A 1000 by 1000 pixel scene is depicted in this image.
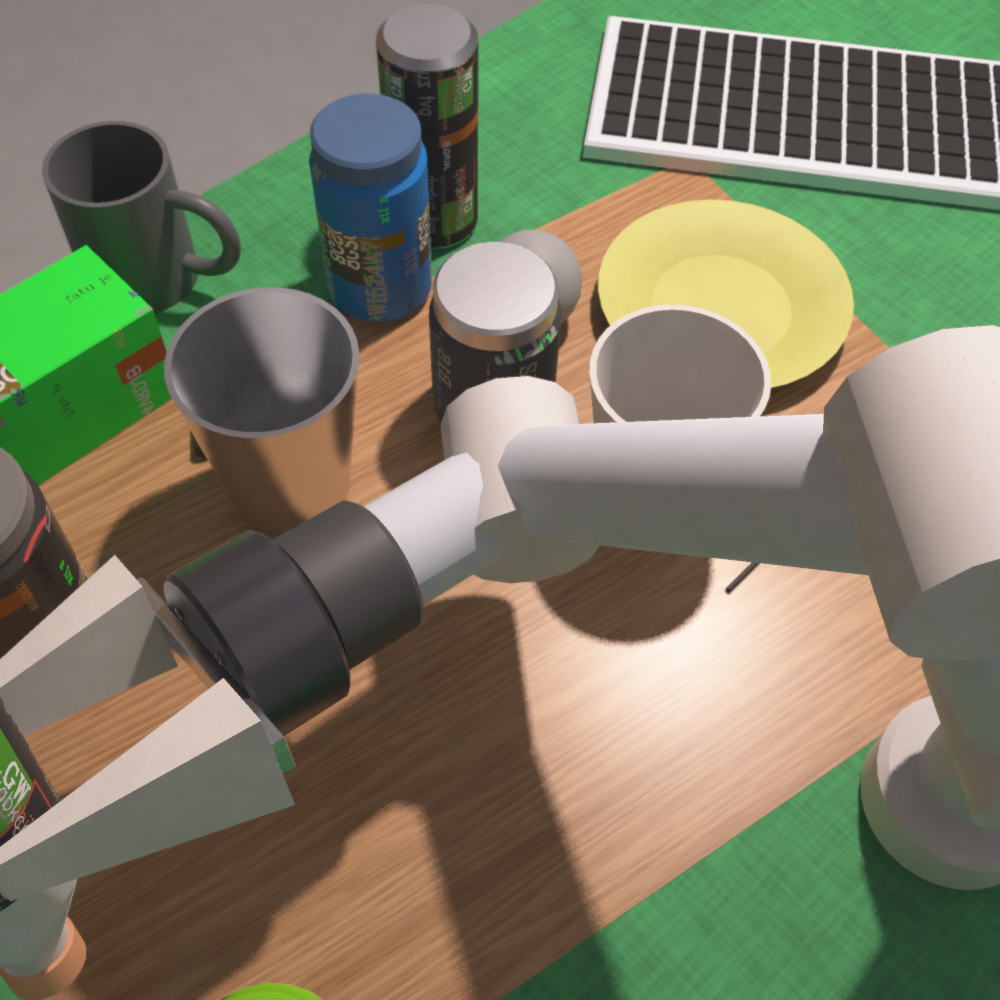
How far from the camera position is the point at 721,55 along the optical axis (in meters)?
0.81

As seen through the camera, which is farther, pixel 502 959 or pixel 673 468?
pixel 502 959

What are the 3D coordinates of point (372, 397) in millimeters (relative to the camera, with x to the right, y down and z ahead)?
(-70, -56, 672)

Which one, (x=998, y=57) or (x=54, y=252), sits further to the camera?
(x=54, y=252)

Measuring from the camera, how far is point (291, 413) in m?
0.64

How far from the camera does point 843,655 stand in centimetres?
59.2

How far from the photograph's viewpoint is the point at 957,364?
0.31m

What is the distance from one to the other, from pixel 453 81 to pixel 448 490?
0.838 ft

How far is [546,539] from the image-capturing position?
0.50 metres

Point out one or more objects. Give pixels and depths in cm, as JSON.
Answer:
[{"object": "jar", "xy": [372, 206], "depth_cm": 62.0}, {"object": "can", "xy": [442, 105], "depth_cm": 64.1}]

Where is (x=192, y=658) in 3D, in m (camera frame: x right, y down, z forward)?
(-0.114, 0.059, 0.456)

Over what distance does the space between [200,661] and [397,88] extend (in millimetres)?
334

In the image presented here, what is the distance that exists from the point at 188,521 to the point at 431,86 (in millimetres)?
255

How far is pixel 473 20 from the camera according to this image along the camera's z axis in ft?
7.32

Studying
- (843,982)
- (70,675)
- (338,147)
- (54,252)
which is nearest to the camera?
(70,675)

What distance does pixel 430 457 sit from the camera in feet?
2.13

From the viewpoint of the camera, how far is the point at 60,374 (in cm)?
59.6

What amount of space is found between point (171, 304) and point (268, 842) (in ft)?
1.06
